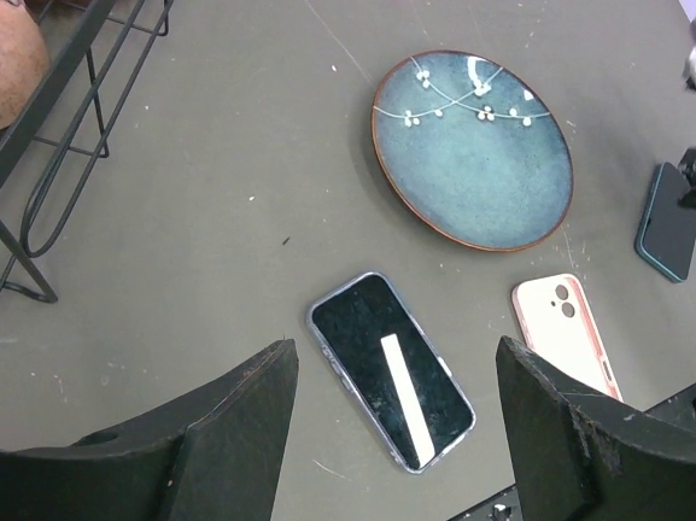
Measured side to side, is the plate larger than 0.4 m? Answer yes or no. Answer: no
Estimate depth: the plate. Round it. Answer: about 0.45 m
How long would a straight line from the plate near <473, 151> to the black phone near <666, 240> be? Round it. Answer: about 0.25 m
